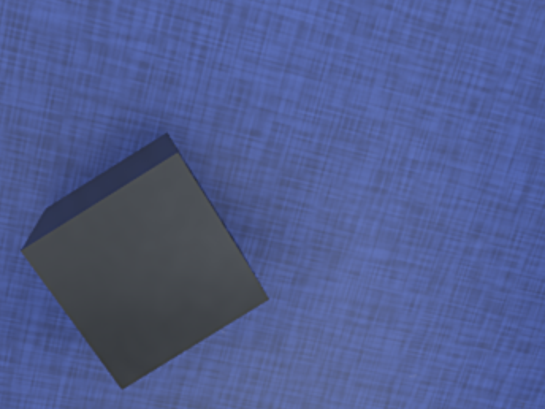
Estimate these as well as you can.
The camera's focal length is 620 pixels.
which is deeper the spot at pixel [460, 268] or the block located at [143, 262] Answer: The spot at pixel [460, 268]
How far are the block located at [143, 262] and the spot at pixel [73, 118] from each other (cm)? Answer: 5.4 cm
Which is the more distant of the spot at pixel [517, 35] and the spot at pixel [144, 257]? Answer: The spot at pixel [517, 35]
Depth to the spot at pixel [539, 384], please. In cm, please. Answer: 22.2 cm
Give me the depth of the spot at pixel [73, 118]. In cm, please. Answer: 16.8 cm
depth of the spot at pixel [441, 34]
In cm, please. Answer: 18.7 cm
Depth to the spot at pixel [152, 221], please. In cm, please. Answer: 13.8 cm
